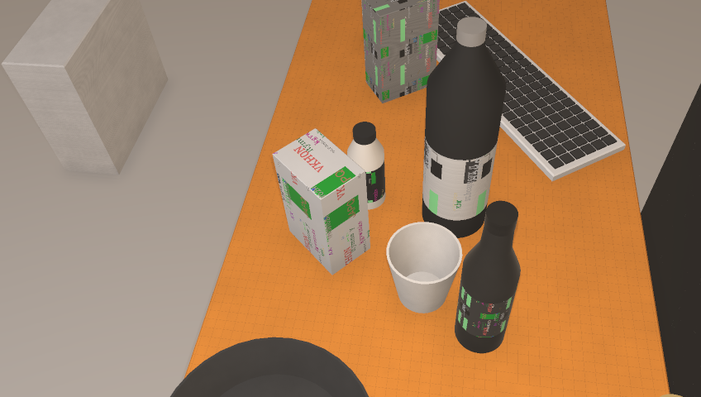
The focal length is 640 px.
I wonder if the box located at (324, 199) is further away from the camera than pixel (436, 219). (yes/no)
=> no
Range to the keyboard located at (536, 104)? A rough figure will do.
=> 100 cm
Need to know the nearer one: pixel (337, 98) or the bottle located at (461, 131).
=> the bottle located at (461, 131)
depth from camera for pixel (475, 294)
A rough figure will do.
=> 67 cm
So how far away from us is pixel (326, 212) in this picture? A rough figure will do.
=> 74 cm
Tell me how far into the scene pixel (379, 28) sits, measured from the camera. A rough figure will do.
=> 94 cm
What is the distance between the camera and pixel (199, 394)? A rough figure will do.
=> 72 cm
